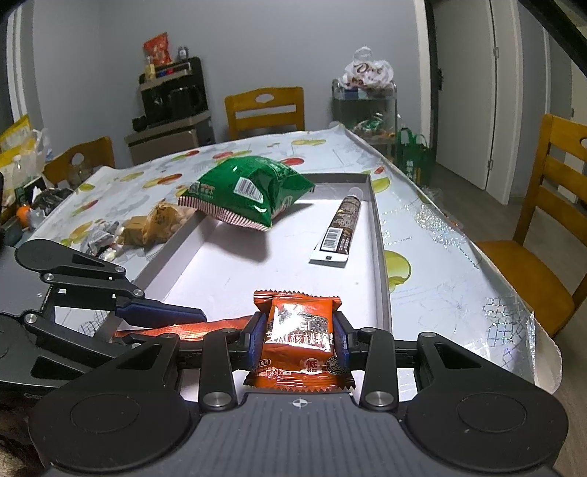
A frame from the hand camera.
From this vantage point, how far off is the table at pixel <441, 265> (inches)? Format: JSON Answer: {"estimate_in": 8.4}
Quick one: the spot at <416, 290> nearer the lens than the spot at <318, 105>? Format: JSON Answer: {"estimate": true}
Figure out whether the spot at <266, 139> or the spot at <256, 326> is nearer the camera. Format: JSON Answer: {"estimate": "spot at <256, 326>"}
